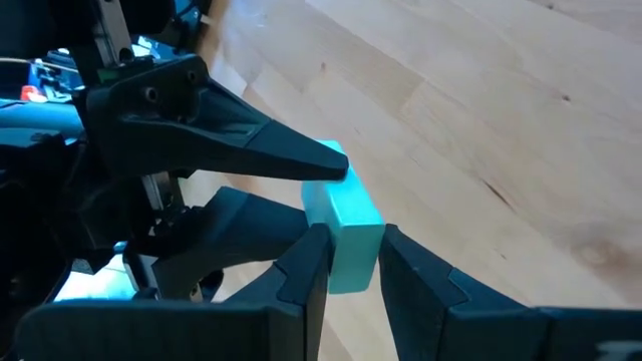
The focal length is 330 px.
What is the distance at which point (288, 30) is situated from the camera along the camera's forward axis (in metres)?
0.457

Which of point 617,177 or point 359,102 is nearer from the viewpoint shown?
point 617,177

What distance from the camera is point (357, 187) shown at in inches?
4.64

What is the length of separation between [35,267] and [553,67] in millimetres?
338

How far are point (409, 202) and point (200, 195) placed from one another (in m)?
0.422

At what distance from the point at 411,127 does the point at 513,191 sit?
111 mm

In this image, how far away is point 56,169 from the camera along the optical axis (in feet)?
0.396

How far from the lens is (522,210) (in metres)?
0.264

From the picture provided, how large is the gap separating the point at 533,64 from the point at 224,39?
0.485m

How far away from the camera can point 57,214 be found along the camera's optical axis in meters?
0.124

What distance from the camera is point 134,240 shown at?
0.490ft

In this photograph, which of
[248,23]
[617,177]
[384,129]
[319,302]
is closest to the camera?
[319,302]

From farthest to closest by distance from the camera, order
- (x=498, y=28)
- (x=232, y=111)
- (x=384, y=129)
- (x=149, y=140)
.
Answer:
(x=384, y=129) > (x=498, y=28) > (x=232, y=111) > (x=149, y=140)

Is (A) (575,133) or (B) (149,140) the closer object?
(B) (149,140)

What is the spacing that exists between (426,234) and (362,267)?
232 mm

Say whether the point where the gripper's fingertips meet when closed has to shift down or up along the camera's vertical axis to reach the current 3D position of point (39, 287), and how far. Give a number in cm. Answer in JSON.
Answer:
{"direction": "down", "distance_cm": 1.9}

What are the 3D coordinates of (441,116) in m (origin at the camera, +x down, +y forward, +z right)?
(-0.064, 0.310, 0.113)

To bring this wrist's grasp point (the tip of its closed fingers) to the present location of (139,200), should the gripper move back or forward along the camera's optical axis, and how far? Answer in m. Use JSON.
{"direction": "forward", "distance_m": 0.036}

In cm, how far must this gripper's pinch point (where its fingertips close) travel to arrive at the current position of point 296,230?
3.8

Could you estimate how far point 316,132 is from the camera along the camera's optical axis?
1.364 feet

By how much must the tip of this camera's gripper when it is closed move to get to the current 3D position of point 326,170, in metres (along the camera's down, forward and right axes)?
(-0.024, 0.010, -0.009)

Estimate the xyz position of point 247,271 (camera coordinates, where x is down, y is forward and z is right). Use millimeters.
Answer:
(135, 502, -118)

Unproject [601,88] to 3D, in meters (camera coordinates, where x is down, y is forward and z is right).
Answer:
(-0.069, 0.233, 0.202)

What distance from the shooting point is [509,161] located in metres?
0.271

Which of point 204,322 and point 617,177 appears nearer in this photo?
point 204,322

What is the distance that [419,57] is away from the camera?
12.85 inches

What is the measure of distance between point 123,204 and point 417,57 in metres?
0.295
